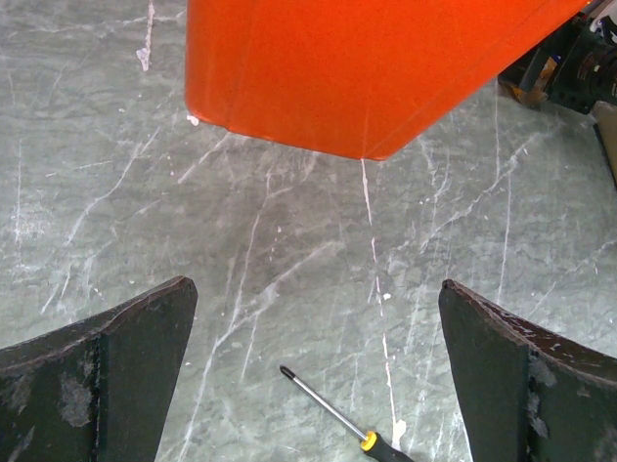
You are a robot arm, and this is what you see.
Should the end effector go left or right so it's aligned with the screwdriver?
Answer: right
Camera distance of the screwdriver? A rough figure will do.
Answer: 365 millimeters
